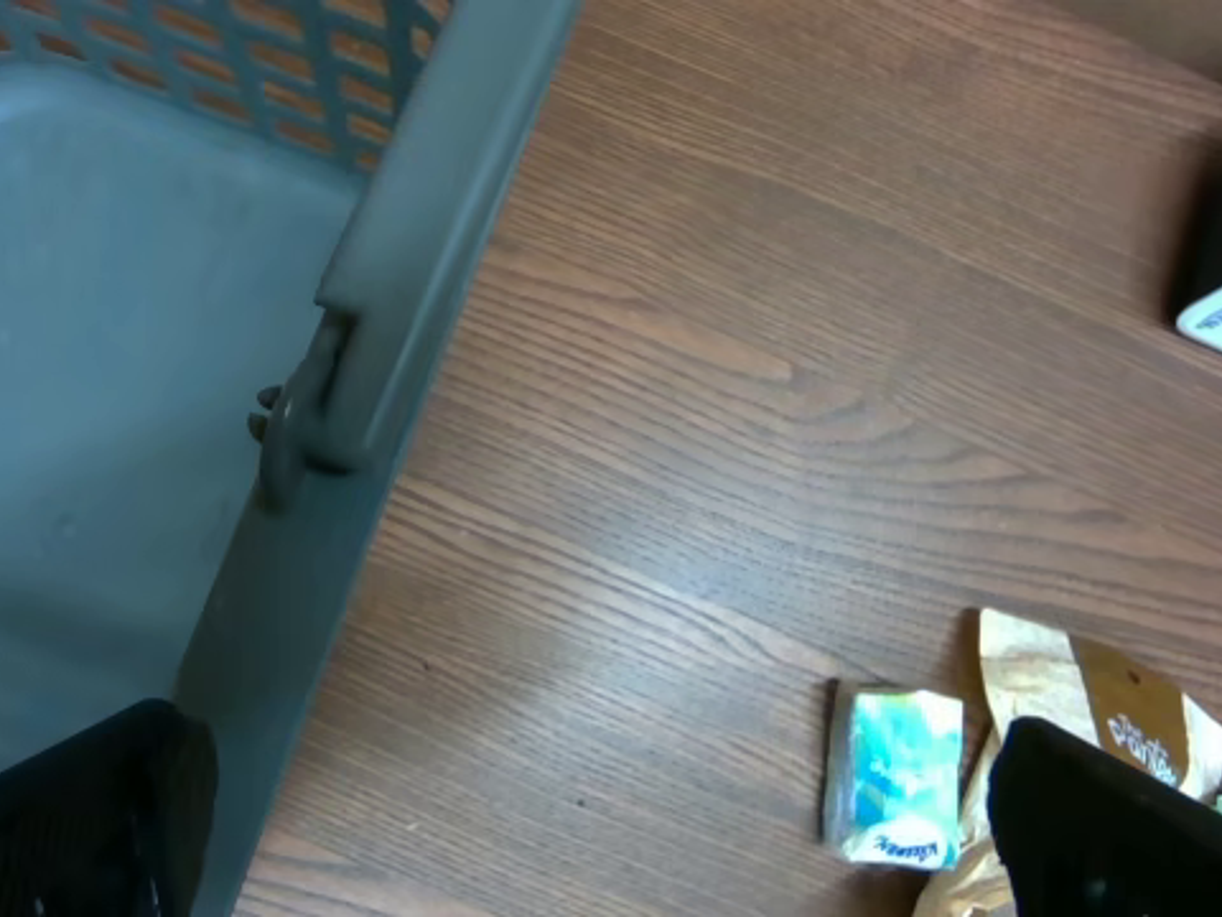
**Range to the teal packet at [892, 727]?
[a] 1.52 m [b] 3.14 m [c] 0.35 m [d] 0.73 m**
c

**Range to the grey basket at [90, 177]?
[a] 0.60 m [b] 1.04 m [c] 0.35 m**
c

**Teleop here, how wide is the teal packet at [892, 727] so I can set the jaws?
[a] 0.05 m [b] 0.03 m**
a

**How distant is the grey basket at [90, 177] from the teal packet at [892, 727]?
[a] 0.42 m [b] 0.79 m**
a

